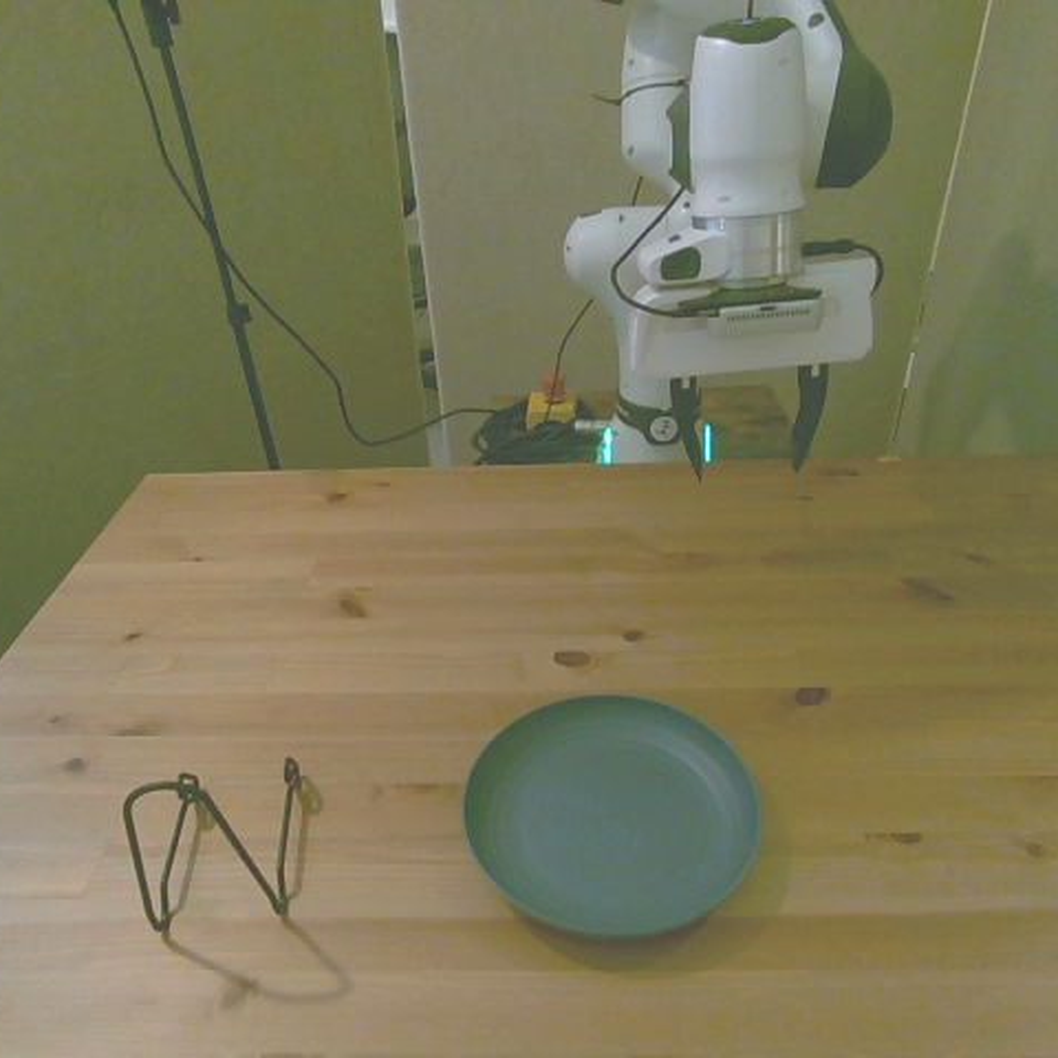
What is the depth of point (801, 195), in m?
0.64
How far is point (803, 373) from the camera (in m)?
0.72
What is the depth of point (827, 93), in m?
0.67
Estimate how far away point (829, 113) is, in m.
0.67
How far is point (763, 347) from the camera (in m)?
0.70
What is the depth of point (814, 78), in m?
0.68
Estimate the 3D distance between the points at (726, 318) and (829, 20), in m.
0.28
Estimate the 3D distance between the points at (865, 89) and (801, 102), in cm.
10.1
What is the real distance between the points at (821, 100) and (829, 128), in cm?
2.3
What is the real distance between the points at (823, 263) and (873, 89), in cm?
13.9
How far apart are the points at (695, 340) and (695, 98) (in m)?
0.18
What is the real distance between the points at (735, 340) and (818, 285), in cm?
7.6
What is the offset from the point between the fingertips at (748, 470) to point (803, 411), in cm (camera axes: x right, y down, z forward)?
3.8, -4.8, -3.7
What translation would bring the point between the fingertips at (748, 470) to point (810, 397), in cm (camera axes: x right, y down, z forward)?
4.2, -5.9, -4.2
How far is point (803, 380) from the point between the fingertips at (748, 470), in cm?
9.4
